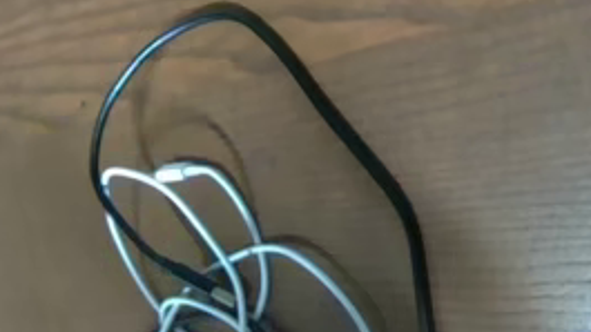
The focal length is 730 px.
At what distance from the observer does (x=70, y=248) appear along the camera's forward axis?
0.440 meters

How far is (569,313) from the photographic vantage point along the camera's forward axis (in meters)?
0.221

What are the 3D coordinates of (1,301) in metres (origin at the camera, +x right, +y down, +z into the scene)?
(-0.198, 0.093, 0.518)

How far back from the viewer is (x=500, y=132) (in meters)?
0.230

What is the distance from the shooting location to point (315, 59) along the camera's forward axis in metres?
0.283

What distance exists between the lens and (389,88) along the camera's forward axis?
0.260 metres

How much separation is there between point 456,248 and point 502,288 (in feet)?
0.071

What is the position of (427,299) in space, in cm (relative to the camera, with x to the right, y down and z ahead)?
(4.8, 4.9, 25.9)

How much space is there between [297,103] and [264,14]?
40 millimetres

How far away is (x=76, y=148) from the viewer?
41.9 centimetres

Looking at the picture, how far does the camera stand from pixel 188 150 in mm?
348

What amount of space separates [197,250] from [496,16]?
19.2cm

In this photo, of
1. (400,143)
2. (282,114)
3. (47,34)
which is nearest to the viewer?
(400,143)

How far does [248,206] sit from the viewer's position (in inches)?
12.72

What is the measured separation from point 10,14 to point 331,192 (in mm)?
264

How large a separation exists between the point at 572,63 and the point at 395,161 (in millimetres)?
76

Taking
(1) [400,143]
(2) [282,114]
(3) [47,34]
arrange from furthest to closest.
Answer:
(3) [47,34] → (2) [282,114] → (1) [400,143]

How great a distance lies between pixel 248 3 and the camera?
0.305 meters

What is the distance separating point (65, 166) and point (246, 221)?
0.152m

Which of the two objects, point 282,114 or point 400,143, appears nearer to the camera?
point 400,143

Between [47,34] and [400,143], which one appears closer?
[400,143]

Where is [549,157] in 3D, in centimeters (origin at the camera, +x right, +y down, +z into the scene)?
(8.0, -0.3, 21.9)
